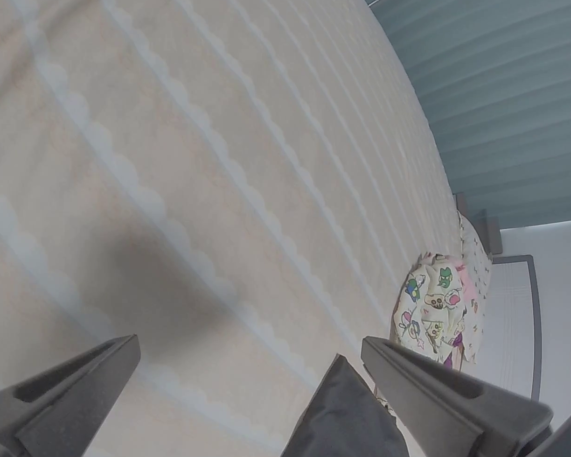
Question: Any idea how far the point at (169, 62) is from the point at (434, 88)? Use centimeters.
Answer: Looks like 156.2 centimeters.

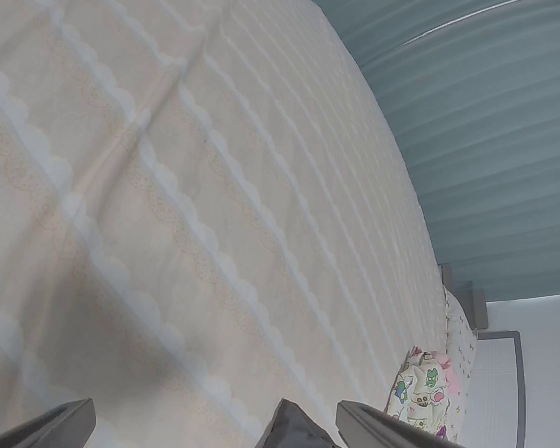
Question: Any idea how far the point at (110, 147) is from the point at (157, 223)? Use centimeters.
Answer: Looks like 6.3 centimeters.

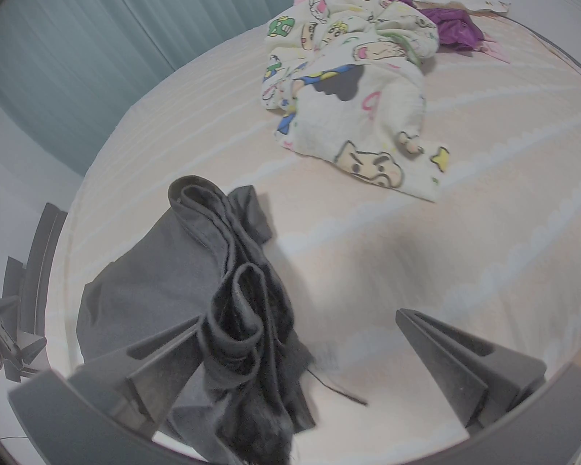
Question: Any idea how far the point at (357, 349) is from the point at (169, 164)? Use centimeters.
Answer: Looks like 31.0 centimeters.

